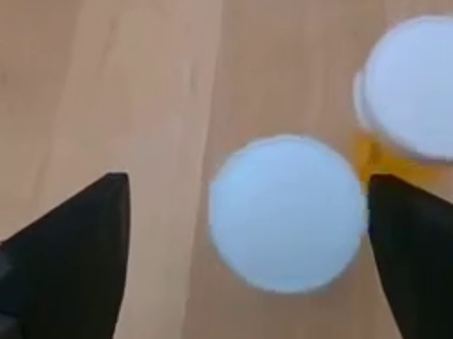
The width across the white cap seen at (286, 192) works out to 0.025 m.
